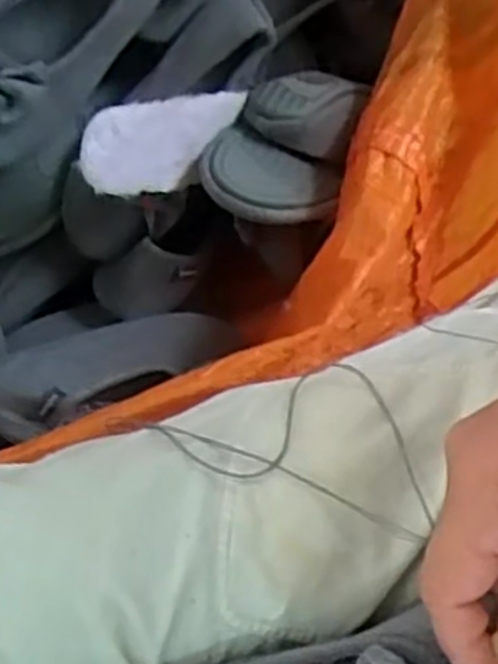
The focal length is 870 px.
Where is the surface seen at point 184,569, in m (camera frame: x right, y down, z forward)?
(-0.026, 0.095, 0.344)

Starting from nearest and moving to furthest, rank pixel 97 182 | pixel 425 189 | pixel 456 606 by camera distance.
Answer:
pixel 456 606 < pixel 97 182 < pixel 425 189

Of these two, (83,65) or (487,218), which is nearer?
(83,65)

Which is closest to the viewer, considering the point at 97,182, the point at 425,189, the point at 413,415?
the point at 413,415

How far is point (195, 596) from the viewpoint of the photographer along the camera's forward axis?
0.34 metres

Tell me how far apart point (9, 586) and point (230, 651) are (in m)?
0.09

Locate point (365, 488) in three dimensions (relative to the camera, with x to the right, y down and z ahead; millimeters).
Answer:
(48, 64, 352)

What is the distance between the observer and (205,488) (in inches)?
14.10

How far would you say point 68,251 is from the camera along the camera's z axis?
746 millimetres

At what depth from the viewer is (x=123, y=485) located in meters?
0.36

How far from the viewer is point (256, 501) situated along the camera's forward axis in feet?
1.15

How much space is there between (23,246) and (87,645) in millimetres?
445

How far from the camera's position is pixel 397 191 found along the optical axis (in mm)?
672

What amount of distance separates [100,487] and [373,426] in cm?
11.9

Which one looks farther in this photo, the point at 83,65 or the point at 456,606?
the point at 83,65

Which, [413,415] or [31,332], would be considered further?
[31,332]

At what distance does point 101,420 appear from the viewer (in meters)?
0.59

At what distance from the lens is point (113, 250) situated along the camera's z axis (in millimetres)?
732

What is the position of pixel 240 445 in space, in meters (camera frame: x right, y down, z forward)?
(-0.004, 0.049, 0.371)

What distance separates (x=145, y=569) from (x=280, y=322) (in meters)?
0.45

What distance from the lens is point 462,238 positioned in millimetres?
813

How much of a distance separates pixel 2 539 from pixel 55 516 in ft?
0.08

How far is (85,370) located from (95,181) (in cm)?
14.9
